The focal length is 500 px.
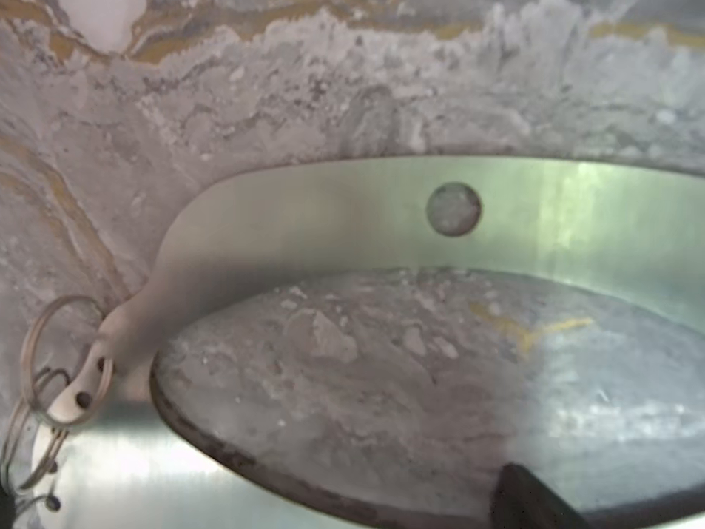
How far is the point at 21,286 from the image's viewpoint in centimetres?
9.7

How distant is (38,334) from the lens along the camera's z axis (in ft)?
0.330

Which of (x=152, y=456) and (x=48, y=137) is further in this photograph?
(x=152, y=456)

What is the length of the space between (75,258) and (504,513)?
9.4 cm

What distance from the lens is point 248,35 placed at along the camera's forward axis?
0.085 m

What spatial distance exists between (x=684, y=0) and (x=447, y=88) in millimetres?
36

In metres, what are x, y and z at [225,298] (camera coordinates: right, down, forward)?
(-0.026, 0.006, 0.099)

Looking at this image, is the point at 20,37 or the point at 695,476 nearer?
the point at 20,37

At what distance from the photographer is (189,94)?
0.087m

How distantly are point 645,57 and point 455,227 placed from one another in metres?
0.038

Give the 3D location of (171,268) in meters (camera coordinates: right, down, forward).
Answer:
(-0.037, 0.001, 0.097)

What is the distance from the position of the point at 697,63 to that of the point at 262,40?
0.070 meters

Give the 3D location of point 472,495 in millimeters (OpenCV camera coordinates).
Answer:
(22, 42, 111)

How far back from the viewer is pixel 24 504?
0.112 meters

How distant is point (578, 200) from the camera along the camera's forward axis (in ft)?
0.311

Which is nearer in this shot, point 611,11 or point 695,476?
point 611,11

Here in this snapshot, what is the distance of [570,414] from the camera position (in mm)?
106

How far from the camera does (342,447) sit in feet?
0.354

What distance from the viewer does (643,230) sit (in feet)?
0.316

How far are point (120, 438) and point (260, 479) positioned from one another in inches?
1.27

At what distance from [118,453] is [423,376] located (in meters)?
0.069
